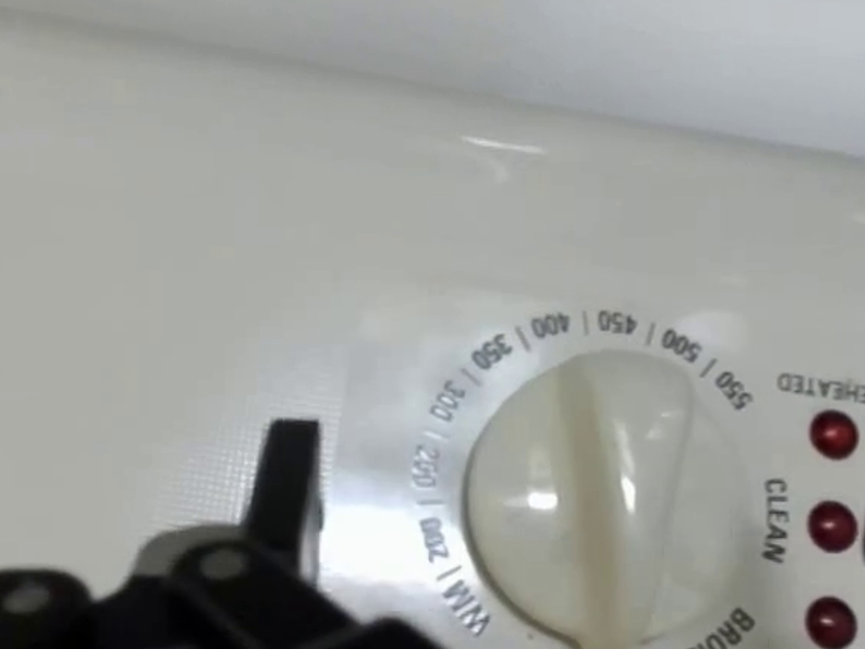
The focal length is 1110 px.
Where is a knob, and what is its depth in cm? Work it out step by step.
Location: (605, 482)
Edges: (540, 376), (667, 630)
Apparent size = sqrt((667 - 540)^2 + (630 - 376)^2) = 284 px
Physical size: about 5.2 cm
Depth = focal length * physical size / apparent size = 1110 * 5.2 / 284 = 20.3 cm
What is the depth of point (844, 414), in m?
0.219
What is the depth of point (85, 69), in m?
0.229
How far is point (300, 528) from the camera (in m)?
0.129
